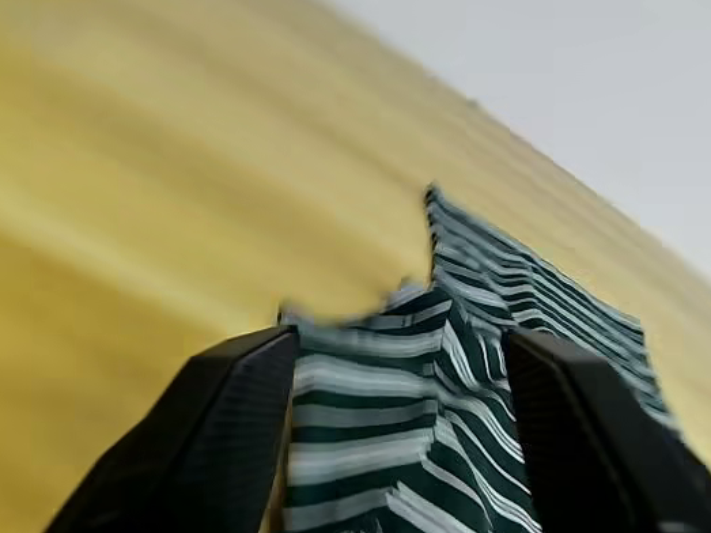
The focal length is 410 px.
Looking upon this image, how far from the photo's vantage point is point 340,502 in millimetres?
154

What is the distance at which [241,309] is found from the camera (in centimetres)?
20.0

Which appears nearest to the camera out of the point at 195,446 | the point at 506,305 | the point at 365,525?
the point at 195,446

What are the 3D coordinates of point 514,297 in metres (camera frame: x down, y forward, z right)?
(0.028, 0.361, 0.144)

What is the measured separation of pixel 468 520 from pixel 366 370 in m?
0.080

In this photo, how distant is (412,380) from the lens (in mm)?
211

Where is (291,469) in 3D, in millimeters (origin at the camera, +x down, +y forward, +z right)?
(78, 155, -24)

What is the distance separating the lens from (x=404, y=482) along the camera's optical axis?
0.167 metres

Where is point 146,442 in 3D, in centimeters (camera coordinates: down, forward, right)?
(2.5, 5.8, -2.9)

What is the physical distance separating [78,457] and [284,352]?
3.34 inches

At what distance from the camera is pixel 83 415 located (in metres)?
0.134

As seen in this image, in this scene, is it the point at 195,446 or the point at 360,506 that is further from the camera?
the point at 360,506

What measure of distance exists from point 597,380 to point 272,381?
0.198ft

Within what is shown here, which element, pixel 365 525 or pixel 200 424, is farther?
pixel 365 525

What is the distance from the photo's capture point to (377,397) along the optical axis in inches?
7.60

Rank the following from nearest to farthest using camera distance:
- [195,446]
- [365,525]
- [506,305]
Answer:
1. [195,446]
2. [365,525]
3. [506,305]

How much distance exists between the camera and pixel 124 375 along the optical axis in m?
0.149

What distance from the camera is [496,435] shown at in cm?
21.6

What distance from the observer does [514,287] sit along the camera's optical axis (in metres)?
0.374

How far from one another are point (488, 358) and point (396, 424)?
10.2 centimetres

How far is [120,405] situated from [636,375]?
0.446 metres

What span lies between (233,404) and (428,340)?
181mm
